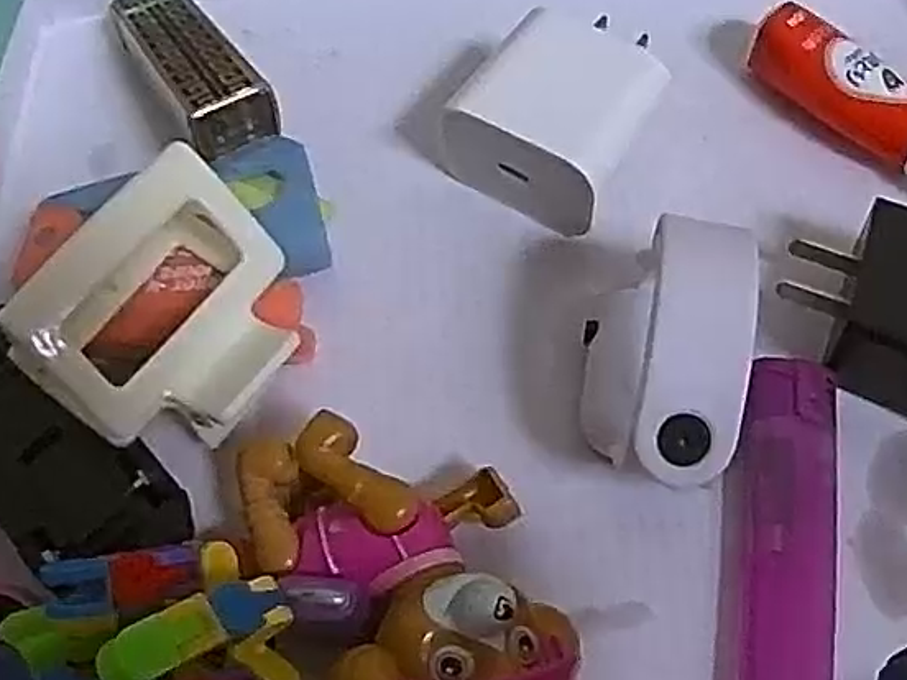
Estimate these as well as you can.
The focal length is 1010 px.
**Any idea how wide the white charger at (549, 119) is?
[1] 3.8 cm [2] 1.2 cm [3] 0.7 cm [4] 2.2 cm**
[1]

**From the white charger at (549, 119), how far is the purple lighter at (786, 460)?
[1] 9.0 cm [2] 17.4 cm**
[1]

**Guess how far the purple lighter at (786, 460) is from the lens.
[1] 39.5 cm [2] 19.7 cm**
[2]

